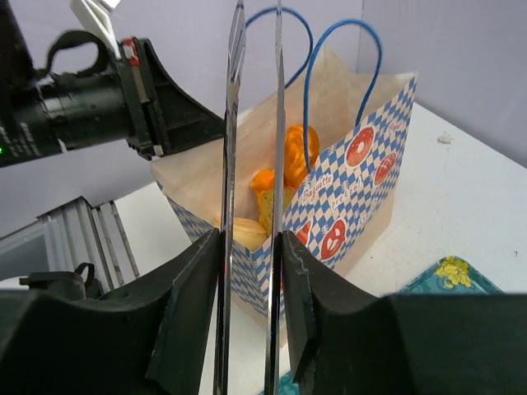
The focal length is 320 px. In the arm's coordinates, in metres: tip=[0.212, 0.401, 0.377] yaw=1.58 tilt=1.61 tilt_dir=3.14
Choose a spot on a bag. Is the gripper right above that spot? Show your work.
Bag: pixel (339, 210)
Going straight down, the gripper lands: below the image
Offset right in the image ≈ 0.069 m
Offset up in the image ≈ 0.143 m
Image right, in the arm's axes = (cos(yaw), sin(yaw)) = (cos(1.58), sin(1.58)) = (-0.009, 1.000)
Image up, in the arm's axes = (-sin(yaw), cos(yaw)) = (-1.000, -0.009)
Move = offset right · image right + offset up · image up = 0.069 · (-0.009, 1.000) + 0.143 · (-1.000, -0.009) = (-0.144, 0.068) m
New position = tip + move = (0.212, 0.401) + (-0.144, 0.068) = (0.068, 0.469) m
Distance to move = √((-0.144)² + 0.068²) = 0.159 m
Lined up (within 0.02 m)? 0.159 ≥ 0.02, so no
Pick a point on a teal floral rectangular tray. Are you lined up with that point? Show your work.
Teal floral rectangular tray: pixel (450, 276)
Going straight down, the gripper lands: below the image
Offset right in the image ≈ 0.245 m
Offset up in the image ≈ 0.151 m
Image right, in the arm's axes = (cos(yaw), sin(yaw)) = (cos(1.58), sin(1.58)) = (-0.009, 1.000)
Image up, in the arm's axes = (-sin(yaw), cos(yaw)) = (-1.000, -0.009)
Move = offset right · image right + offset up · image up = 0.245 · (-0.009, 1.000) + 0.151 · (-1.000, -0.009) = (-0.153, 0.244) m
New position = tip + move = (0.212, 0.401) + (-0.153, 0.244) = (0.059, 0.645) m
Distance to move = √((-0.153)² + 0.244²) = 0.288 m
Lined up (within 0.02 m)? 0.288 ≥ 0.02, so no
